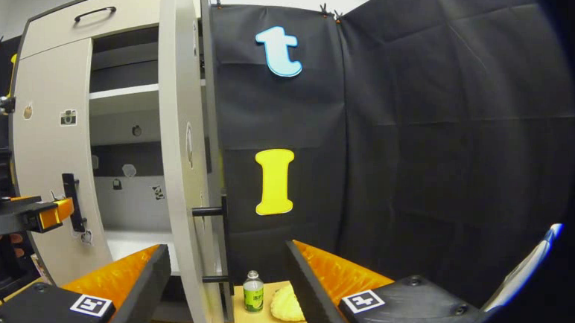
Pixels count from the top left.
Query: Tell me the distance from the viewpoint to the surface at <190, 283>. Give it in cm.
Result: Roughly 18.2 cm from the viewpoint.
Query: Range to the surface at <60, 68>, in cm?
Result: The depth is 28.2 cm.
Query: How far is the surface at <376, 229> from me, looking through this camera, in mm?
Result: Maybe 970 mm.
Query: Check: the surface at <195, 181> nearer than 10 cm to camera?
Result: no
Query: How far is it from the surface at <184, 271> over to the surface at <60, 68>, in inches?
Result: Best guess: 19.7 in.
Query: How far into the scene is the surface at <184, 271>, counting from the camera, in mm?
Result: Depth: 178 mm.
